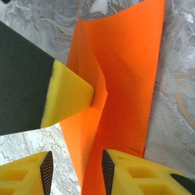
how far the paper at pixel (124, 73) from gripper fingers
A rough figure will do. About 3 inches from the paper at pixel (124, 73).
